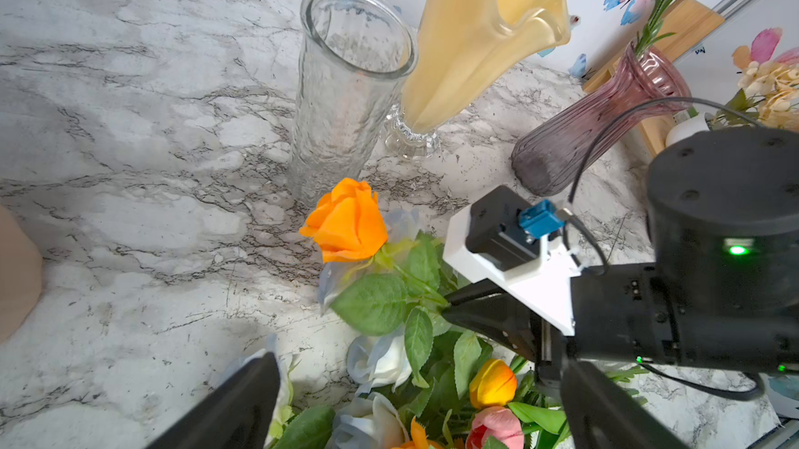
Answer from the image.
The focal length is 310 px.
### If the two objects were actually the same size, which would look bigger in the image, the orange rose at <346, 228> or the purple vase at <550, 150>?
the orange rose

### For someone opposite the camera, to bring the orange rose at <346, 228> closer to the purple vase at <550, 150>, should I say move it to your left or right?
left

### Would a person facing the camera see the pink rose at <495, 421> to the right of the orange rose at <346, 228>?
no

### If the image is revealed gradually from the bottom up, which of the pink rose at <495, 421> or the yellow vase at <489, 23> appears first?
the pink rose

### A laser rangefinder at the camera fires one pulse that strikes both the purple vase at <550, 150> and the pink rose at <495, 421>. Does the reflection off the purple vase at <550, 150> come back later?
yes

